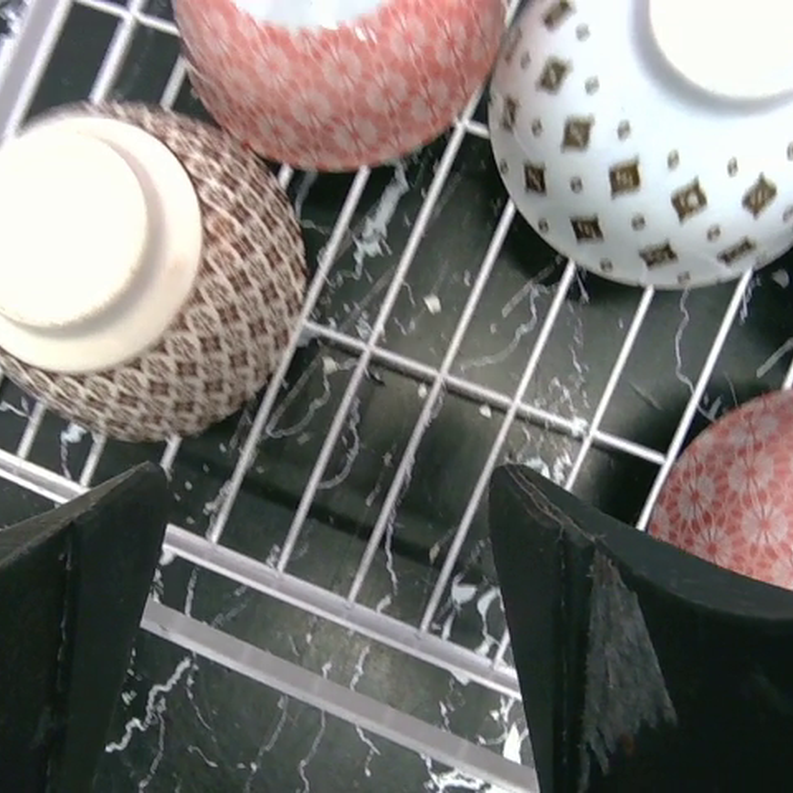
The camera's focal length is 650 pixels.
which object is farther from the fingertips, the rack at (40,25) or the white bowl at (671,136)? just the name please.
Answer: the rack
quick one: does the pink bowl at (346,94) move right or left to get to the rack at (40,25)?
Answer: left
